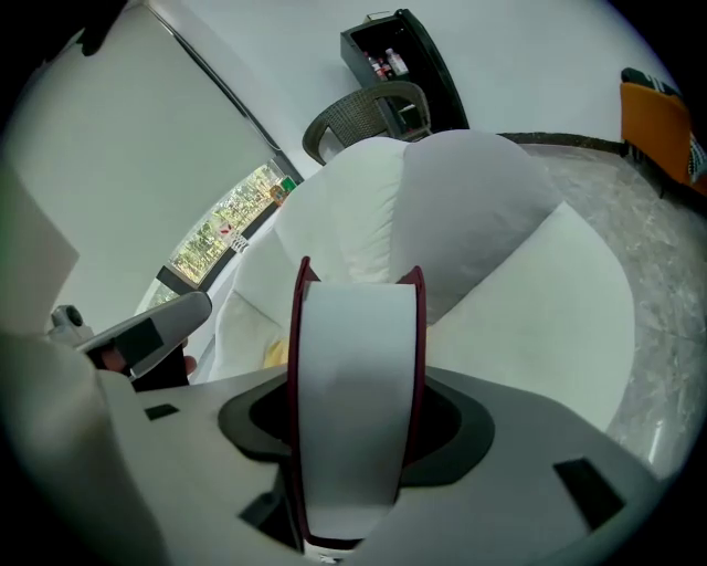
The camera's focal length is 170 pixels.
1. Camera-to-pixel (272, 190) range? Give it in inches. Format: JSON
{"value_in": 27.5}
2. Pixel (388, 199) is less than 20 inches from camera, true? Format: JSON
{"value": true}
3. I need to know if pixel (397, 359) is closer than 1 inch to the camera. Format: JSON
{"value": false}
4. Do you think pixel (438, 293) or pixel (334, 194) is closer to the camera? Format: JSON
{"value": "pixel (438, 293)"}
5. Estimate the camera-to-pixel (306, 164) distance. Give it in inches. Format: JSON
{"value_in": 32.9}
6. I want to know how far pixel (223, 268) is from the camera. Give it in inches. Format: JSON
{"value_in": 30.3}
